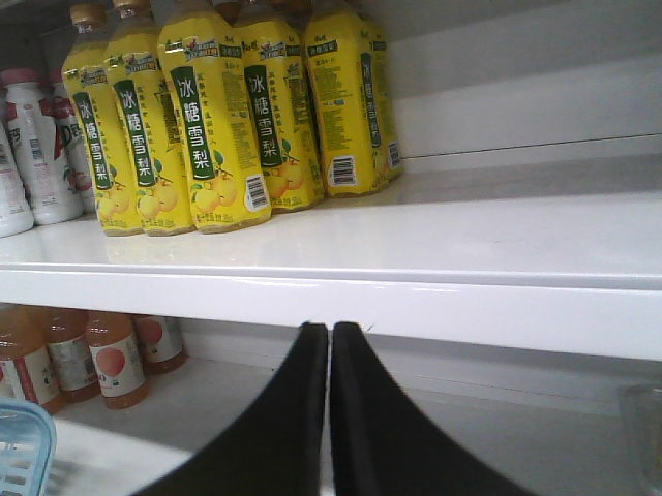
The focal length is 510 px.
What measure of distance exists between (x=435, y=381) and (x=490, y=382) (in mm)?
73

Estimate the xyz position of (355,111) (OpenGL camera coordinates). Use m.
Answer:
(0.023, 0.118, -0.503)

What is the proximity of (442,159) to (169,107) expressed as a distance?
1.018 ft

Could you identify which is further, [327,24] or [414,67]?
[414,67]

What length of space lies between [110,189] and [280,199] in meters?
0.179

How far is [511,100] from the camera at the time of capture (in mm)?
557

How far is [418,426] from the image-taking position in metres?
0.075

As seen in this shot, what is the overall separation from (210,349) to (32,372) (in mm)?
262

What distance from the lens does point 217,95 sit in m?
0.435

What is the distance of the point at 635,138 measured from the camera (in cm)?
52.2

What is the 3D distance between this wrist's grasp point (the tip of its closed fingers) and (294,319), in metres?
0.222

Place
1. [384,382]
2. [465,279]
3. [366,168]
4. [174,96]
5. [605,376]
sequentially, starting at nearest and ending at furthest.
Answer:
[384,382]
[465,279]
[174,96]
[366,168]
[605,376]

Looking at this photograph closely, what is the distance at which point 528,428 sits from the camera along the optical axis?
0.598m

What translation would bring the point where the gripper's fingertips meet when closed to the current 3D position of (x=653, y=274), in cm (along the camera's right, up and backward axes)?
(14.5, 1.0, -11.1)

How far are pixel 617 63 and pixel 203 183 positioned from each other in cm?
41.3

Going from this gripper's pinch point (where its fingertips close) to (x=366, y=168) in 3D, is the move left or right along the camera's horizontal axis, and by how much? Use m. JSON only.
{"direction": "right", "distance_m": 0.036}

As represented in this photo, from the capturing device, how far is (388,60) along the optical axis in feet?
1.943

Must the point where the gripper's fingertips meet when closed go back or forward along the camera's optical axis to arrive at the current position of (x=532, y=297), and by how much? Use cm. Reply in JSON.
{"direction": "forward", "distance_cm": 14.0}

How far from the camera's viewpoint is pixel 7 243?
637 millimetres

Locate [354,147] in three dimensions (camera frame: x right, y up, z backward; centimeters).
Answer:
(2.3, 8.4, -51.2)

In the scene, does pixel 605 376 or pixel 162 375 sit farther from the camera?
pixel 162 375

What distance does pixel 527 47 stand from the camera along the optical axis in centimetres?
52.6

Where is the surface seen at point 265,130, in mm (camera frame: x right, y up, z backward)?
(-62, 93, -475)

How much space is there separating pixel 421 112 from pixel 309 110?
6.15 inches

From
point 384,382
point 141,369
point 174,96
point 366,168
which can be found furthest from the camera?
point 141,369

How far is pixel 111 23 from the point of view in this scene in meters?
0.489

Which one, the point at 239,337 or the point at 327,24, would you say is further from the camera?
the point at 239,337
